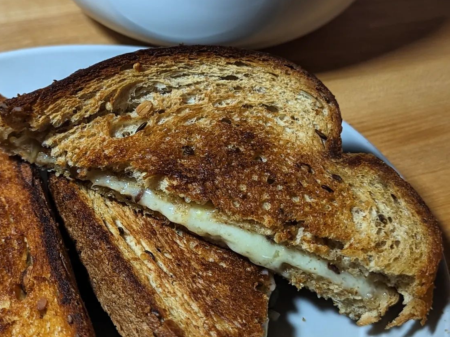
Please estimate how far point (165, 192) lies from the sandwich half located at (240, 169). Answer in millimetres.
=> 23 mm.
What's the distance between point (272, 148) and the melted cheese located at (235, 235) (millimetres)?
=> 30 mm.
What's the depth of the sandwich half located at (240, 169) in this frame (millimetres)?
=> 250 mm.
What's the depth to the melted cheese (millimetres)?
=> 244 mm.
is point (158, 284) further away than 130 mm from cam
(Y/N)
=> Y.
